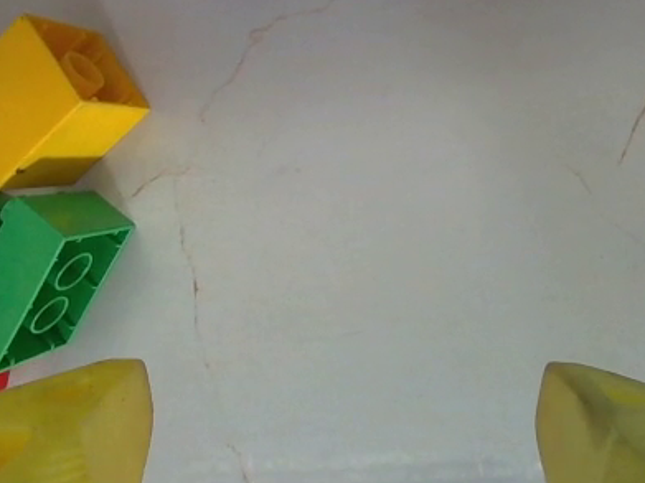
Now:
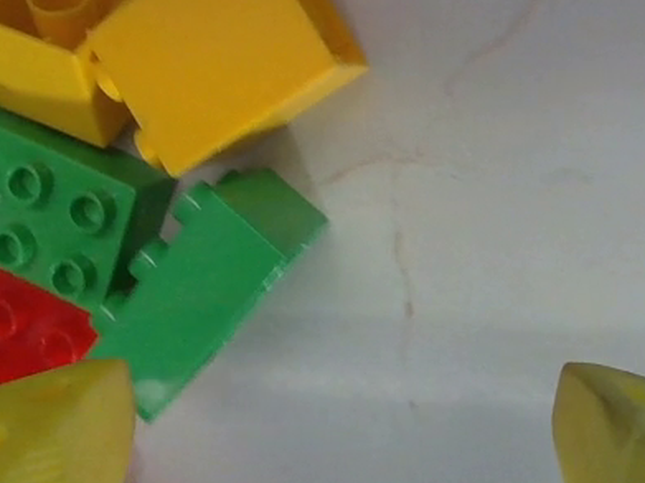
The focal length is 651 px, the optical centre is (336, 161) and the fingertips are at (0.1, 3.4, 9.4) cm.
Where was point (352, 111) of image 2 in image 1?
[144, 141]
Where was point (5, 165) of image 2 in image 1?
out of view
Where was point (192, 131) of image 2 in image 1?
[1, 160]
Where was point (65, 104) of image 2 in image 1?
out of view
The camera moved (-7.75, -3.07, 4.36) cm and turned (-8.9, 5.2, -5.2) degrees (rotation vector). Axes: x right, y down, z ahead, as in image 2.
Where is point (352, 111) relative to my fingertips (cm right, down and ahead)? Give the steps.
Match in image 1: (144, 141)
Lens distortion: small
Without the rotation = (144, 141) rotated by (8.9, -5.2, 5.2) degrees = (81, 15)
Shift in x = 81 - 352 = -271 px
Pixels from centre = 81 - 336 = -255 px
Depth = (focal length × move right - pixels from centre × move ahead) / shift = (651 × (-7.75) - (-255) × 4.36) / (-271) = (-5045.25 - (-1111.8)) / (-271) = -3933.45 / (-271) = 14.5 cm
Right of the camera = (x - centre x) × depth / focal length = (352 - 336) × 14.5 / 651 = 0.4 cm
Down from the camera = (y - centre y) × depth / focal length = (111 - 161) × 14.5 / 651 = -1.1 cm
From the fingertips = (right, down, depth) - fingertips = (0.4, -1.1, 14.5) - (0.1, 3.4, 9.4) = (0.3, -4.5, 5.1) cm
Would closing now pinch that exact spot? no
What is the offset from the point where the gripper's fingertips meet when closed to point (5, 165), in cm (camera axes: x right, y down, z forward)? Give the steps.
Match in image 1: out of view, so can't triangulate
Estimated depth ≈ 14.3 cm
Right of the camera = (x - centre x) × depth / focal length = (5 - 336) × 14.3 / 651 = -7.3 cm
Down from the camera = (y - centre y) × depth / focal length = (165 - 161) × 14.3 / 651 = 0.1 cm
From the fingertips = (right, down, depth) - fingertips = (-7.3, 0.1, 14.3) - (0.1, 3.4, 9.4) = (-7.4, -3.3, 4.9) cm
Would closing now pinch that exact spot? no
